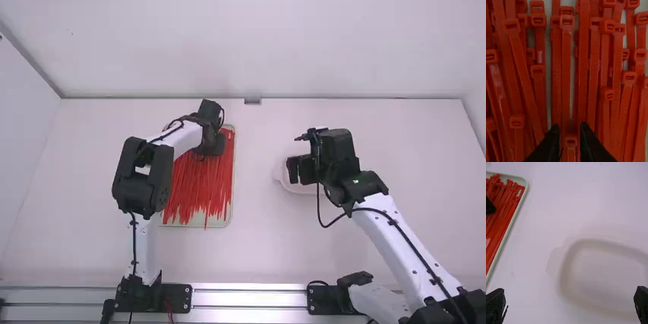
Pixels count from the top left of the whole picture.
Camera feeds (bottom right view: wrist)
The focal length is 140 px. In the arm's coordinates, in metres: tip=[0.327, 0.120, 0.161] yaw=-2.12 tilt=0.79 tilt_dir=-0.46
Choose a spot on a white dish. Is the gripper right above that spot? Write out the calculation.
White dish: at (611, 272)
Going straight down, the gripper lands at: (579, 293)
Error right in the picture: about 0.068 m
Error up in the picture: about 0.040 m
Picture right, in the arm's axes = (cos(yaw), sin(yaw)) = (cos(-2.12), sin(-2.12)) = (-0.522, -0.853)
Picture up, in the arm's axes = (-sin(yaw), cos(yaw)) = (0.853, -0.522)
Move = error right * picture right + error up * picture up = 0.068 * (-0.522, -0.853) + 0.040 * (0.853, -0.522) = (-0.001, -0.079) m
Goal = tip + move = (0.327, 0.120) + (-0.001, -0.079) = (0.326, 0.041) m
Distance to move = sqrt((-0.001)^2 + (-0.079)^2) = 0.079 m
Lined up (within 0.02 m)? 0.079 >= 0.02, so no
